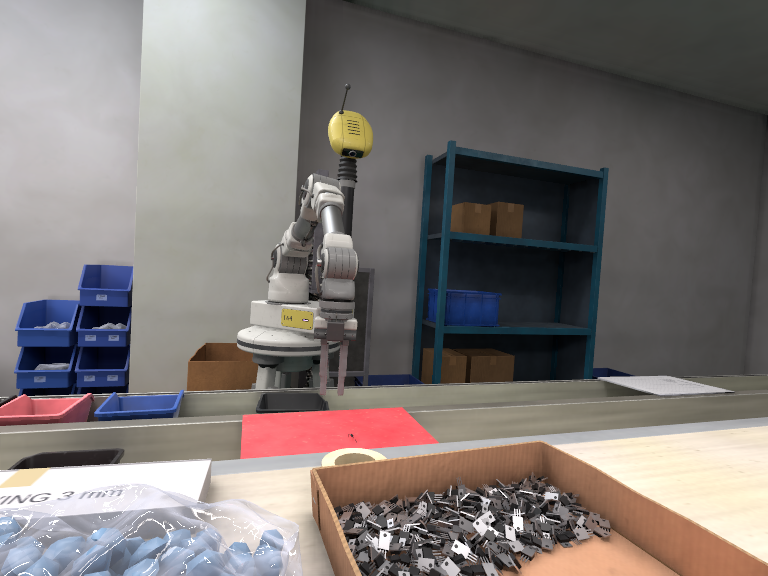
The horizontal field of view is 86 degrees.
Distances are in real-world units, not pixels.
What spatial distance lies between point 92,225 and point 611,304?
12.339ft

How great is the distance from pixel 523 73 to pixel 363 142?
2.380m

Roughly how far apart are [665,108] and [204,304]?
398.6 cm

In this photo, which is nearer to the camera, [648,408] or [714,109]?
[648,408]

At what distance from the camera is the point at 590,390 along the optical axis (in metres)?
1.301

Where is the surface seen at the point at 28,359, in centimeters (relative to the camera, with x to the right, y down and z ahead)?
(-178.6, 35.9, 205.5)

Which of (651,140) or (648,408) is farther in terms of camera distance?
(651,140)

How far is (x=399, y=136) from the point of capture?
110.09 inches

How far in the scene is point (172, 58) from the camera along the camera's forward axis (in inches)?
81.31

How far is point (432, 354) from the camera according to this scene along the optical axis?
270.6cm

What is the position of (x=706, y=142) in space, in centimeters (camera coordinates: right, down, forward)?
(291.2, -131.4, 369.4)

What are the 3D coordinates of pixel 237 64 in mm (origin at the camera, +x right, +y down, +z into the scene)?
(-773, -1180, 2160)

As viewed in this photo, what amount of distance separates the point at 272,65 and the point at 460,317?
1.814m

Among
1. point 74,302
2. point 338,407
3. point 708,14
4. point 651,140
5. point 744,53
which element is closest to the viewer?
point 338,407

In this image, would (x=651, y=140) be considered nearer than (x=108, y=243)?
No

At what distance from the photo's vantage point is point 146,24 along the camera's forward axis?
2.023m

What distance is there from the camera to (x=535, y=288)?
125.64 inches

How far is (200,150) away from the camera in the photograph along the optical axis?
6.978 feet

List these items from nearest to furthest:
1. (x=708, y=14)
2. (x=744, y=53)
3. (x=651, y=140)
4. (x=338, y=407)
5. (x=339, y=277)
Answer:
(x=339, y=277) < (x=338, y=407) < (x=708, y=14) < (x=744, y=53) < (x=651, y=140)

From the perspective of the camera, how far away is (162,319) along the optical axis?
2.113 meters

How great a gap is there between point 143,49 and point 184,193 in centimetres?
71.5

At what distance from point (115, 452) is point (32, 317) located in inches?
77.92

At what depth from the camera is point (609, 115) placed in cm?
334.0
